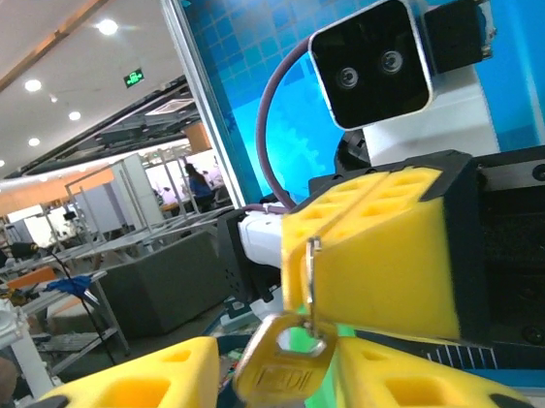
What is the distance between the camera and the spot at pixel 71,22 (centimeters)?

Roughly 304.5 centimeters

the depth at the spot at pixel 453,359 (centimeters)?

Roughly 70.6 centimeters

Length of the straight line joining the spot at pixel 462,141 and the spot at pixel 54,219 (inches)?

Roughly 204.9 inches

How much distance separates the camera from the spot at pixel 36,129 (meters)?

Roughly 4.433 meters

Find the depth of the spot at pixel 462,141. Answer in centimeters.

Roughly 15.7 centimeters

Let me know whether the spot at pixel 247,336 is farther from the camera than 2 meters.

No

